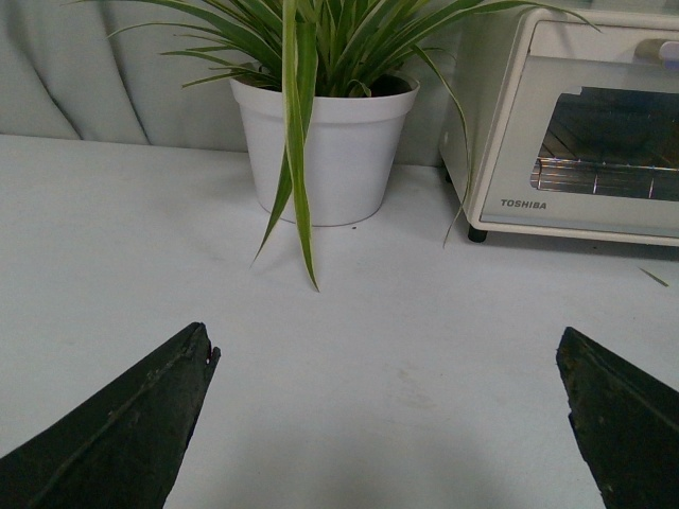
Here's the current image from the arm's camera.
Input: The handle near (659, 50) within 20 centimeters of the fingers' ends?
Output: No.
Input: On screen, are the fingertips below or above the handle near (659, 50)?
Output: Below.
